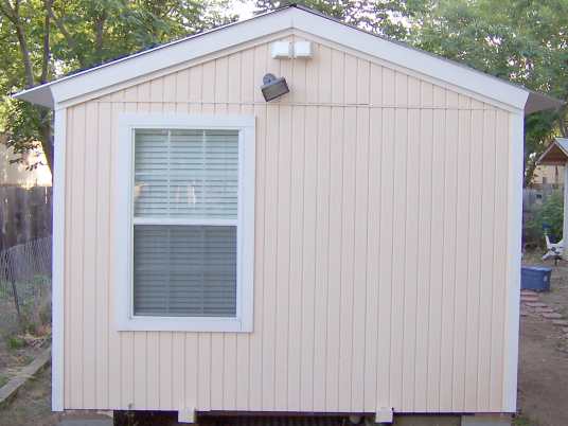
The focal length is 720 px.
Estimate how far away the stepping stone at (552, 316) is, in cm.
989.8
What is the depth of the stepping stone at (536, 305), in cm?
1076.6
